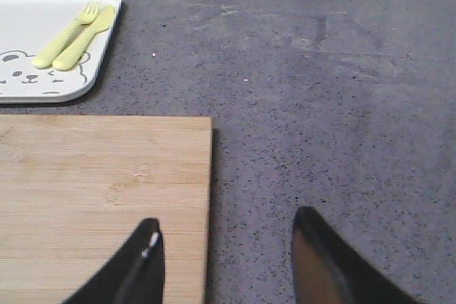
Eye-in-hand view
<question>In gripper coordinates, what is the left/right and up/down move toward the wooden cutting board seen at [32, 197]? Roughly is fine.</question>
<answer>left by 0.14m; down by 0.10m</answer>
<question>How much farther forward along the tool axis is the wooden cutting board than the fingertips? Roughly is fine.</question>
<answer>0.20m</answer>
